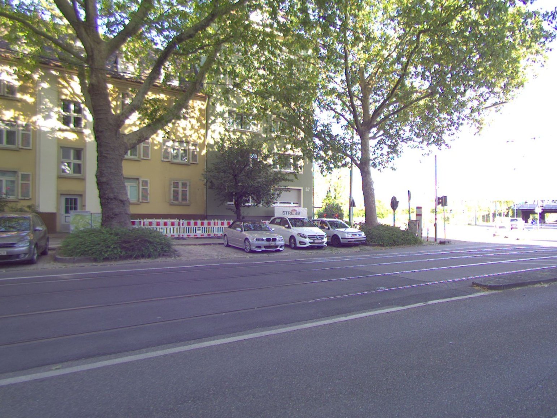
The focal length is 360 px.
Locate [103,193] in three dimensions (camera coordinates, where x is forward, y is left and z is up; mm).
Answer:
(14113, 6641, 579)

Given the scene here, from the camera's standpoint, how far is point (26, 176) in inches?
899

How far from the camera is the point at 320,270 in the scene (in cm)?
889

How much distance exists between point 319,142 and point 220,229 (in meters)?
7.86

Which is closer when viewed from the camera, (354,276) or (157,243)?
(354,276)

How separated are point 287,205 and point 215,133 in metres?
8.06

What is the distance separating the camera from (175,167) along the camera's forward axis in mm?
27153

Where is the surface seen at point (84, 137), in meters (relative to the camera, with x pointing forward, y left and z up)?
(24.19, 12.57, 4.46)

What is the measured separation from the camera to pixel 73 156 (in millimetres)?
26417

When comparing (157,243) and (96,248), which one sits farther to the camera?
(157,243)

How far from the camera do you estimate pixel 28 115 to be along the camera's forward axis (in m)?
23.0

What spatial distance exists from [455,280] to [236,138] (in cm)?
1894

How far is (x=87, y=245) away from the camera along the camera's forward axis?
1262cm

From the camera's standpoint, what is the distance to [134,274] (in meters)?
8.50

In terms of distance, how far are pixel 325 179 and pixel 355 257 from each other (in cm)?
5310

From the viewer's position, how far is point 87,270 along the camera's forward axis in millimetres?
9191

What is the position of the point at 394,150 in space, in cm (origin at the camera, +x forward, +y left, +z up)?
(2359, -784, 382)

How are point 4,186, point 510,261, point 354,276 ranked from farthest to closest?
1. point 4,186
2. point 510,261
3. point 354,276

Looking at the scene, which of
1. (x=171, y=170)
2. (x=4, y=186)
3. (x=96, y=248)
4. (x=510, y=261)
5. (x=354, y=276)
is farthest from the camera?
(x=171, y=170)

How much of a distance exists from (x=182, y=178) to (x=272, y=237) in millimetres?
14068

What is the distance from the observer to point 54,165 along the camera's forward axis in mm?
23424

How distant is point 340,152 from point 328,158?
1.54 m
